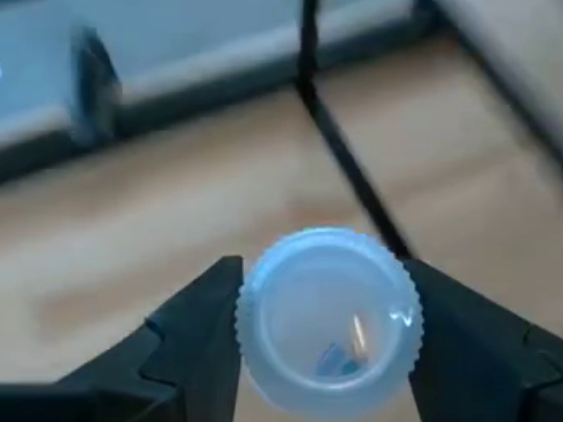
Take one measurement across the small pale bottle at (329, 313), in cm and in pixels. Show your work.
Real span ≈ 3.4 cm
Opposite edges: (329, 227), (329, 417)
Span in pixels = 417 - 227 = 190 px
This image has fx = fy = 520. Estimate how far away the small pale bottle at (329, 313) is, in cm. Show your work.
Depth = focal length · real span / span in pixels = 520 · 3.4 / 190 = 9.3 cm
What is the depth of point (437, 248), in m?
0.276
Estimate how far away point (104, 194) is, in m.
0.293
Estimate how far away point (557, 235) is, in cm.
27.8
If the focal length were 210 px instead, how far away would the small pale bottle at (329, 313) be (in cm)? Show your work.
Depth = focal length · real span / span in pixels = 210 · 3.4 / 190 = 3.8 cm
